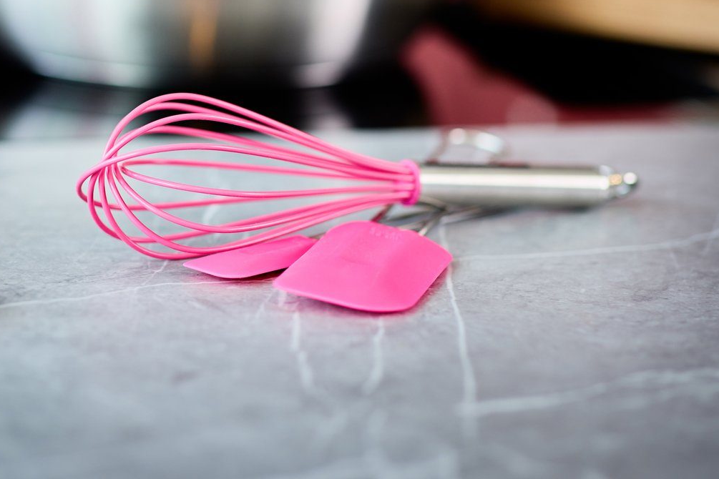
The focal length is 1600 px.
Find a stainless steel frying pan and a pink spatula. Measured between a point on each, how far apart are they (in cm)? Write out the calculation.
Stainless steel frying pan: at (186, 13), depth ≈ 78.2 cm
Pink spatula: at (366, 268), depth ≈ 62.9 cm
Difference in the image plane ≈ 13.3 cm
Depth difference = 78.2 - 62.9 = 15.3 cm
Total distance = √(difference in the image plane² + depth difference²) = √(13.3² + 15.3²) = 20.3 cm
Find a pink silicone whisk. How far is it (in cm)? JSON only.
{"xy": [288, 157], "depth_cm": 65.2}
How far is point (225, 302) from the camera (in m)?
0.623
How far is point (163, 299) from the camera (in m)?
0.623
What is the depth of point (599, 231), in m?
0.699
